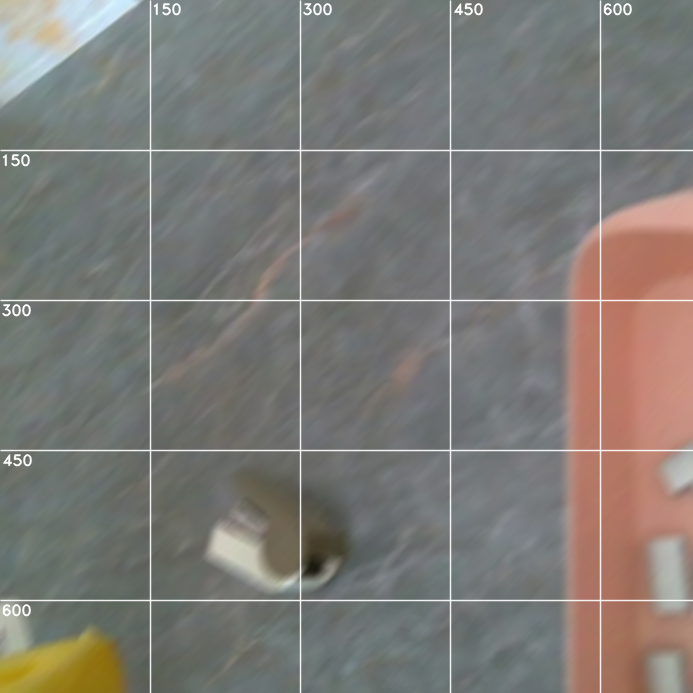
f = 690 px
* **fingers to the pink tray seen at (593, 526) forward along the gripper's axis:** 10.7 cm
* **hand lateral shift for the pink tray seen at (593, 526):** right by 4.4 cm
